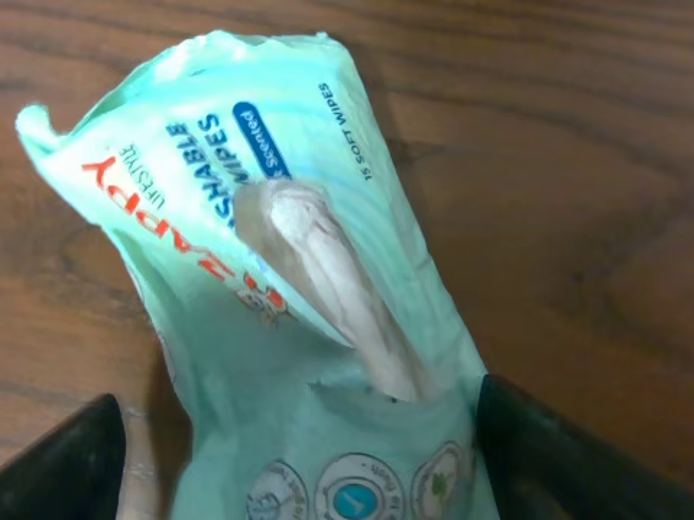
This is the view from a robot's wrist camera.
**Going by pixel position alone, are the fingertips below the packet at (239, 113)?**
yes

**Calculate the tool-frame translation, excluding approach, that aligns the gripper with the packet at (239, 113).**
left 0.3 inches, then up 2.4 inches

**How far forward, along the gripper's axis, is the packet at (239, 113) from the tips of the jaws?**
0.6 inches

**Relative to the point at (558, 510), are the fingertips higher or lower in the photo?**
higher

